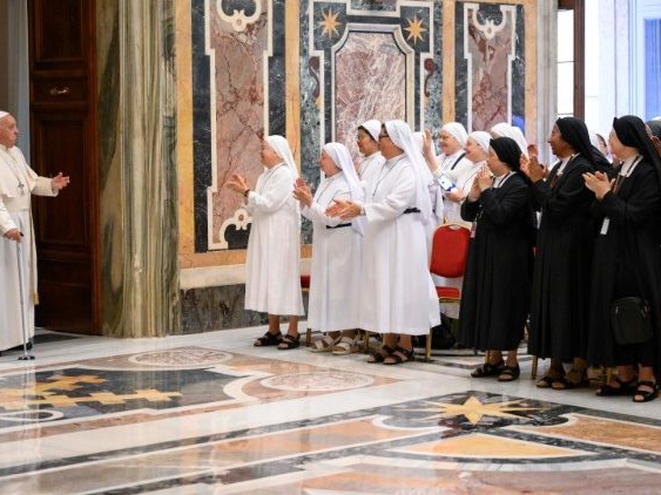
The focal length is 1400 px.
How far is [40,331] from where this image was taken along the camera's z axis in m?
11.7

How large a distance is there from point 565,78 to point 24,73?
19.0 feet

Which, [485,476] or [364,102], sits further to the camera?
[364,102]

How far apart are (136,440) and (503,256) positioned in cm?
279

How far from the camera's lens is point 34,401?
27.3 feet

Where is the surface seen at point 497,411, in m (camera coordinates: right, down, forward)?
(0.93, 0.91, 7.80)

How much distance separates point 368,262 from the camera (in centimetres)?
975

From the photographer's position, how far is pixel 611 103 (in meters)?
16.6

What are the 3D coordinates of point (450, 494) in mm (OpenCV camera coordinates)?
(505, 1043, 5914)

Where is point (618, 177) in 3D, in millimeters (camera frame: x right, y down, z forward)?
(1682, -409, 8166)

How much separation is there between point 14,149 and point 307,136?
269cm

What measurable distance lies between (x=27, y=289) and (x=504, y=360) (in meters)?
3.51

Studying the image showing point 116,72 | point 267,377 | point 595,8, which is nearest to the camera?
point 267,377

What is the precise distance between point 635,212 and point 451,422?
1.64m

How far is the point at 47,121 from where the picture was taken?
11.5 m

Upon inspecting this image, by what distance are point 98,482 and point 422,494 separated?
1442 mm

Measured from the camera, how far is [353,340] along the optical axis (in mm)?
10616

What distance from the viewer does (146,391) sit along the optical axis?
862 centimetres

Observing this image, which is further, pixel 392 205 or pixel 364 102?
pixel 364 102

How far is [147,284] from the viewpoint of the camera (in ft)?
36.3

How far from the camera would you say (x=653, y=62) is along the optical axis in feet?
54.8

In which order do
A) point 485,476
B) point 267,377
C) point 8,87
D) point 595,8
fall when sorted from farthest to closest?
point 595,8, point 8,87, point 267,377, point 485,476

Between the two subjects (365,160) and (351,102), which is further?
(351,102)
